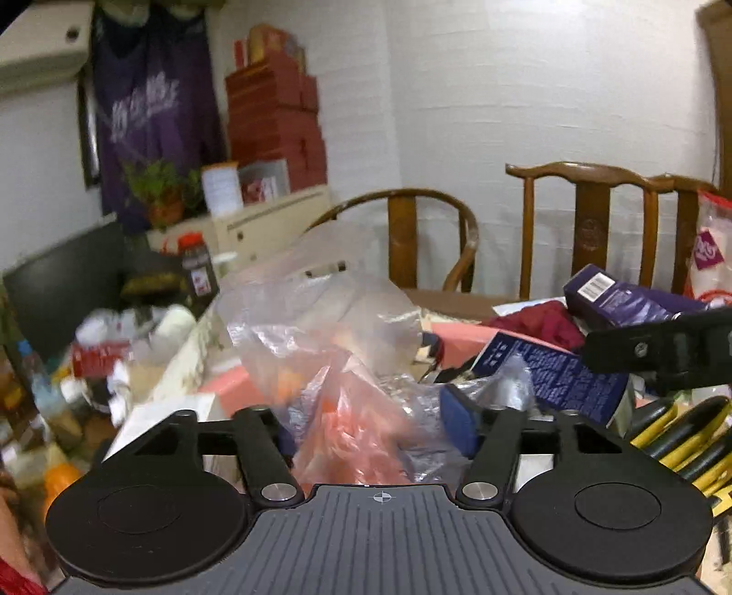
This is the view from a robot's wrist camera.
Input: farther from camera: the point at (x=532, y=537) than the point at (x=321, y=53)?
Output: nope
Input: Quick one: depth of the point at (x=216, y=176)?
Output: 37.2 in
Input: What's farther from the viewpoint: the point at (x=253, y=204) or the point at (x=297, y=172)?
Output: the point at (x=297, y=172)
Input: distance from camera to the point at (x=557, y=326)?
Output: 14.9 in
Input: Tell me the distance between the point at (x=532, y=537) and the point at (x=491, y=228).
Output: 53.4 in
